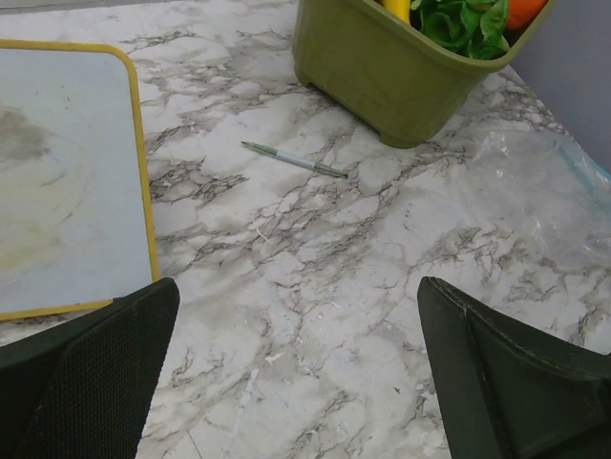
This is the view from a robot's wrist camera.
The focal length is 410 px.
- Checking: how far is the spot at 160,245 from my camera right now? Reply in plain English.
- Roughly 42.8cm.
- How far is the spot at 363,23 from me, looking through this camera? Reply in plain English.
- Estimated at 45.2cm.
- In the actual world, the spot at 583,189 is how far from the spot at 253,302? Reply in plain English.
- Somewhere around 54.1cm.
